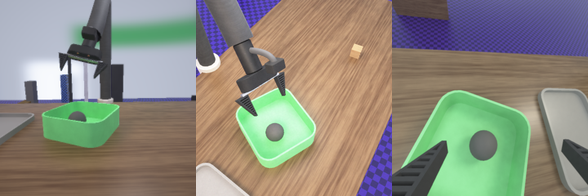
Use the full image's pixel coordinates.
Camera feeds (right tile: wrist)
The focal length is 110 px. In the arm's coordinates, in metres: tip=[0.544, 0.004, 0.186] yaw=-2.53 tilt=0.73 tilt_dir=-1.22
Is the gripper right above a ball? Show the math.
Ball: at (483, 145)
Where the gripper would land if lowered vertically: (483, 147)
Error right in the image ≈ -0.001 m
Error up in the image ≈ 0.004 m
Image right, in the arm's axes = (cos(yaw), sin(yaw)) = (cos(-2.53), sin(-2.53)) = (-0.819, -0.574)
Image up, in the arm's axes = (-sin(yaw), cos(yaw)) = (0.574, -0.819)
Move = error right × image right + error up × image up = -0.001 × (-0.819, -0.574) + 0.004 × (0.574, -0.819) = (0.003, -0.003) m
Target = tip + move = (0.544, 0.004) + (0.003, -0.003) = (0.547, 0.001) m
Length of the move = √(0.003² + (-0.003)²) = 0.004 m
Lined up (within 0.02 m)? 0.004 < 0.02, so yes
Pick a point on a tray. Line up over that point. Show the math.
Tray: at (574, 128)
Where the gripper would land if lowered vertically: (483, 147)
Error right in the image ≈ 0.274 m
Error up in the image ≈ 0.052 m
Image right, in the arm's axes = (cos(yaw), sin(yaw)) = (cos(-2.53), sin(-2.53)) = (-0.819, -0.574)
Image up, in the arm's axes = (-sin(yaw), cos(yaw)) = (0.574, -0.819)
Move = error right × image right + error up × image up = 0.274 × (-0.819, -0.574) + 0.052 × (0.574, -0.819) = (-0.195, -0.200) m
Target = tip + move = (0.544, 0.004) + (-0.195, -0.200) = (0.349, -0.196) m
Length of the move = √((-0.195)² + (-0.200)²) = 0.279 m
Lined up before moving (within 0.02 m)? 0.279 ≥ 0.02, so no
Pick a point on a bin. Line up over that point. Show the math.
Bin: at (459, 162)
Where the gripper would land if lowered vertically: (483, 147)
Error right in the image ≈ -0.040 m
Error up in the image ≈ -0.026 m
Image right, in the arm's axes = (cos(yaw), sin(yaw)) = (cos(-2.53), sin(-2.53)) = (-0.819, -0.574)
Image up, in the arm's axes = (-sin(yaw), cos(yaw)) = (0.574, -0.819)
Move = error right × image right + error up × image up = -0.040 × (-0.819, -0.574) + (-0.026) × (0.574, -0.819) = (0.018, 0.044) m
Target = tip + move = (0.544, 0.004) + (0.018, 0.044) = (0.562, 0.048) m
Length of the move = √(0.018² + 0.044²) = 0.048 m
Lined up before moving (within 0.02 m)? 0.048 ≥ 0.02, so no
